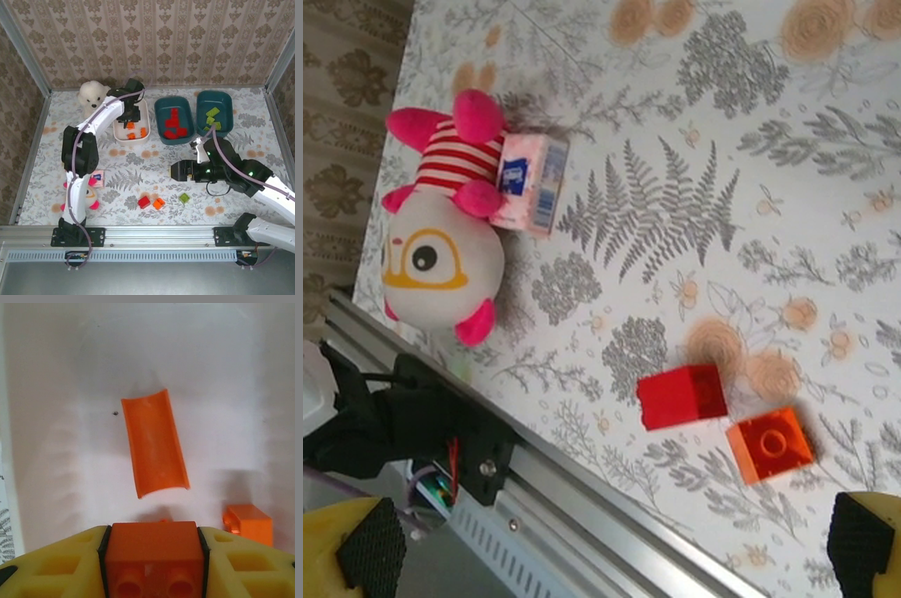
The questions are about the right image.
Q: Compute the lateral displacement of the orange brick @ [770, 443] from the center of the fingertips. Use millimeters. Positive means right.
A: 83
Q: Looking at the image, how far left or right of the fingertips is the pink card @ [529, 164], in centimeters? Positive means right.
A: -6.0
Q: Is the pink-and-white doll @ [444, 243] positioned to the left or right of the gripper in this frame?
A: left
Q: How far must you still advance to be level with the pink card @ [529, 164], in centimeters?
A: 35.6
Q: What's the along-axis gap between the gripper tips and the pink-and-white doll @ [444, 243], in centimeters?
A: 33.5
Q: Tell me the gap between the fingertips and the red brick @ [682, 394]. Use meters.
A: 0.217
